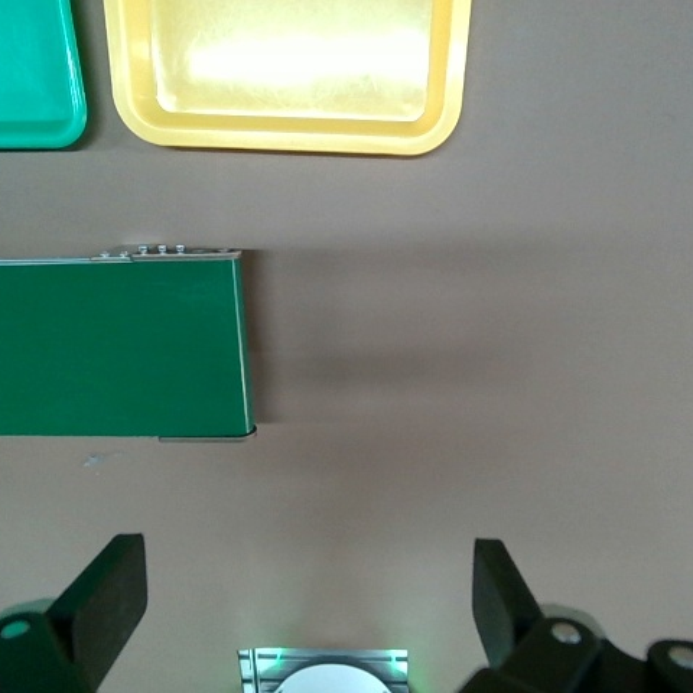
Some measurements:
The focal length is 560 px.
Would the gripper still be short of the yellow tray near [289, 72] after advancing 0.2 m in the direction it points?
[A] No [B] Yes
B
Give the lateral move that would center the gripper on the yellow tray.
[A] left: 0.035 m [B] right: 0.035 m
A
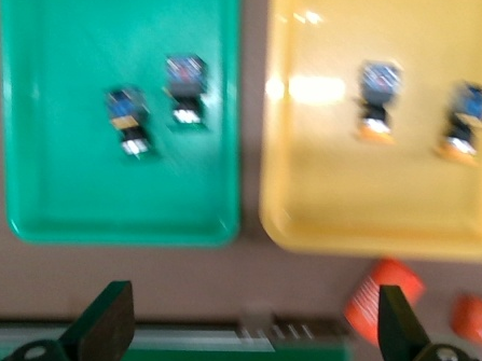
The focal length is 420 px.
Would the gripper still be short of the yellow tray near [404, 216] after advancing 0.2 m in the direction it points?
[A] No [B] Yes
B
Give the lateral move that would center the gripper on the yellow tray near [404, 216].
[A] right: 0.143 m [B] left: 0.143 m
A
